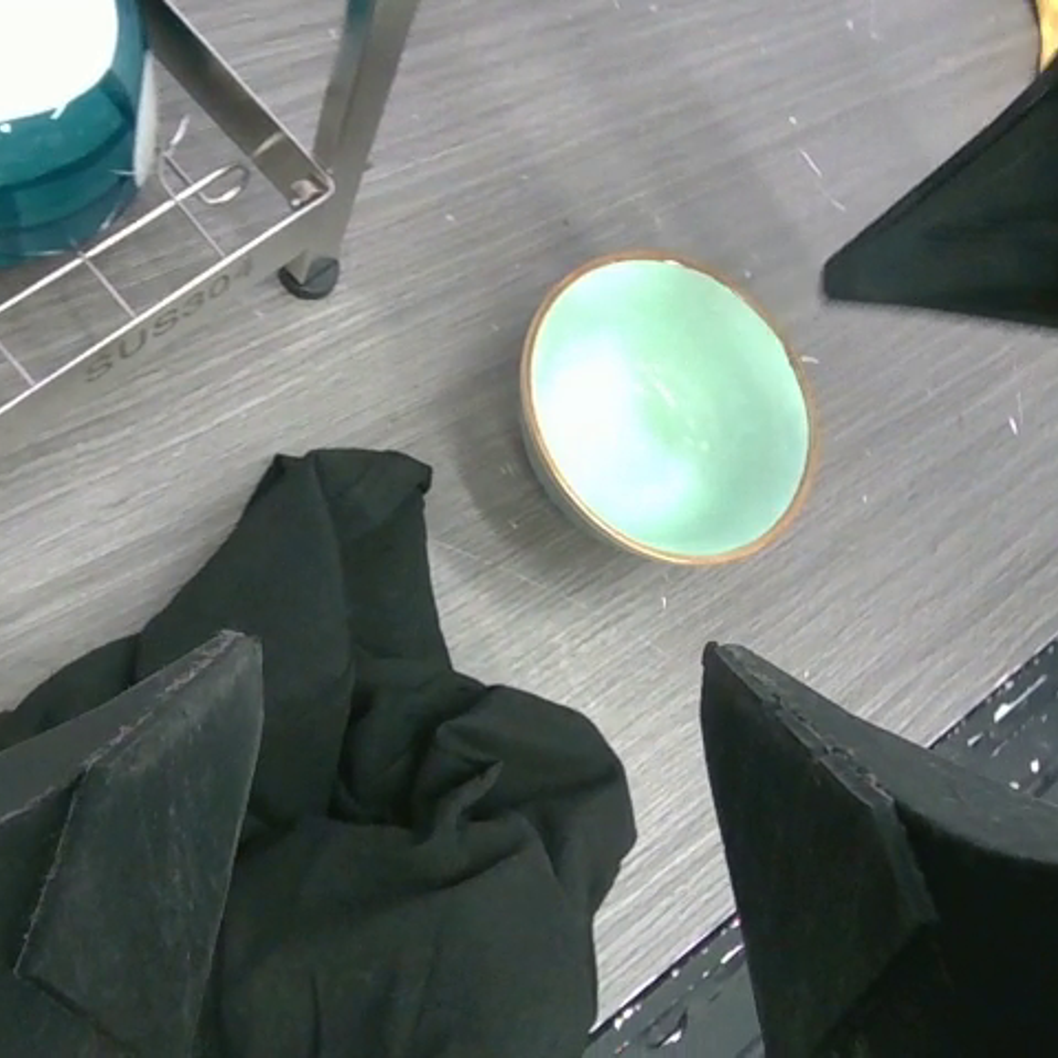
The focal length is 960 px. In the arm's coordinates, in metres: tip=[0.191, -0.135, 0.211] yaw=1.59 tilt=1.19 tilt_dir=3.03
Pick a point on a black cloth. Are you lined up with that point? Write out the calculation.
Black cloth: at (437, 836)
Spot straight below the gripper: (324, 735)
Error right in the image ≈ 0.023 m
Error up in the image ≈ -0.029 m
Image right, in the arm's axes = (cos(yaw), sin(yaw)) = (cos(1.59), sin(1.59)) = (-0.019, 1.000)
Image up, in the arm's axes = (-sin(yaw), cos(yaw)) = (-1.000, -0.019)
Move = error right × image right + error up × image up = 0.023 × (-0.019, 1.000) + (-0.029) × (-1.000, -0.019) = (0.029, 0.024) m
Target = tip + move = (0.191, -0.135) + (0.029, 0.024) = (0.220, -0.111) m
Length of the move = √(0.029² + 0.024²) = 0.038 m
Lined up (within 0.02 m)? 0.038 ≥ 0.02, so no
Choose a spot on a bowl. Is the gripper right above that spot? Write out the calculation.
Bowl: at (666, 397)
Spot straight below the gripper: (324, 735)
Error right in the image ≈ 0.137 m
Error up in the image ≈ 0.141 m
Image right, in the arm's axes = (cos(yaw), sin(yaw)) = (cos(1.59), sin(1.59)) = (-0.019, 1.000)
Image up, in the arm's axes = (-sin(yaw), cos(yaw)) = (-1.000, -0.019)
Move = error right × image right + error up × image up = 0.137 × (-0.019, 1.000) + 0.141 × (-1.000, -0.019) = (-0.144, 0.134) m
Target = tip + move = (0.191, -0.135) + (-0.144, 0.134) = (0.047, -0.001) m
Length of the move = √((-0.144)² + 0.134²) = 0.197 m
Lined up (within 0.02 m)? 0.197 ≥ 0.02, so no
